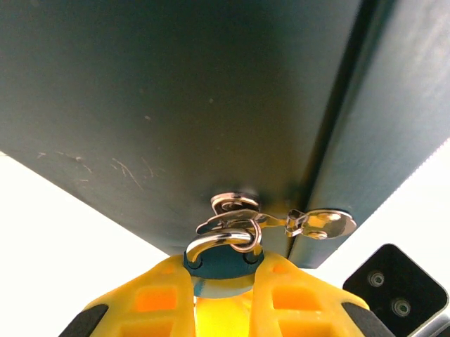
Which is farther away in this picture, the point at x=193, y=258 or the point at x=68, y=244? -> The point at x=68, y=244
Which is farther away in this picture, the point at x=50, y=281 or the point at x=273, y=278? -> The point at x=50, y=281
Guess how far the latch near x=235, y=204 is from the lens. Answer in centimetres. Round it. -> 7 centimeters
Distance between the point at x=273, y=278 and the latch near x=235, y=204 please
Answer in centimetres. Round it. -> 2 centimeters
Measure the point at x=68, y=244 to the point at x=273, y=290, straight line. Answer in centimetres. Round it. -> 13 centimeters
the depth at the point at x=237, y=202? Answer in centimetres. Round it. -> 7 centimeters
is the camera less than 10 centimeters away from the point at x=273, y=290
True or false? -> True
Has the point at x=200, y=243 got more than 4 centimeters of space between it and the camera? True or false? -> True
